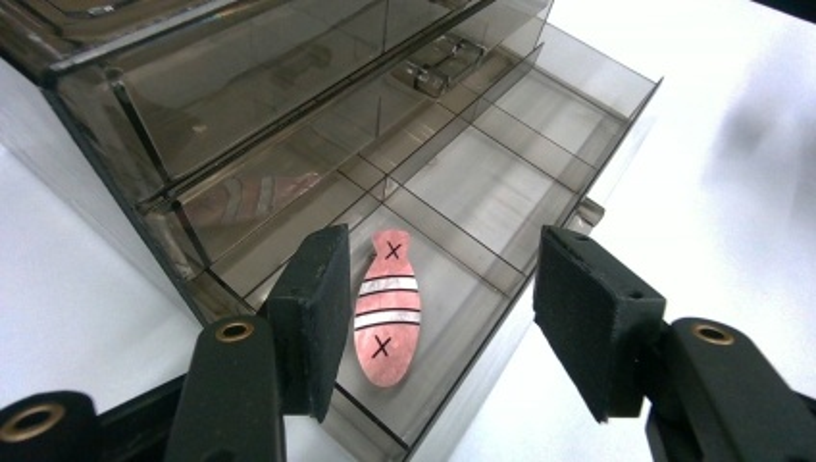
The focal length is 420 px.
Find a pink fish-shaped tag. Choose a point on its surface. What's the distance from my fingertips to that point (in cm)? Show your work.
Where the fingertips would meet: at (443, 258), depth ≈ 11.4 cm
Pink fish-shaped tag: at (389, 305), depth ≈ 14.8 cm
Ahead = object depth − fingertip depth = 14.8 − 11.4 = 3.4 cm
Right of the fingertips ≈ -1.6 cm
Down from the fingertips ≈ 1.9 cm
Distance = √(ahead² + right² + down²) = √(3.4² + (-1.6)² + 1.9²) = 4.2 cm
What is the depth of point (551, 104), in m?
0.24
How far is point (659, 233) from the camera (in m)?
0.20
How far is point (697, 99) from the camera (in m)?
0.26
